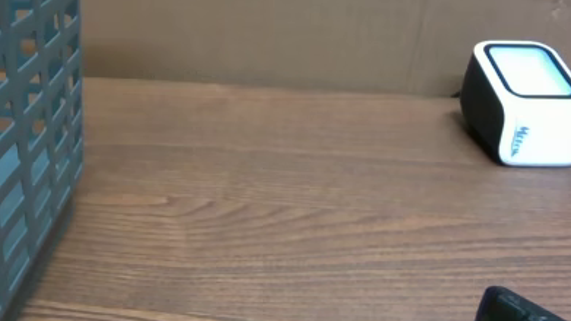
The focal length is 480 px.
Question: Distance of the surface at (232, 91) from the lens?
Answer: Somewhere near 602 millimeters.

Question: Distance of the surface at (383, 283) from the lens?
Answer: Somewhere near 343 millimeters.

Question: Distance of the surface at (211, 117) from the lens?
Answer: Somewhere near 533 millimeters.

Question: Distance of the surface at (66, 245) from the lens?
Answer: Somewhere near 337 millimeters.

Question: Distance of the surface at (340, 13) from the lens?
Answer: Somewhere near 580 millimeters.

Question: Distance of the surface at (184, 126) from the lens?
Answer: Somewhere near 511 millimeters.

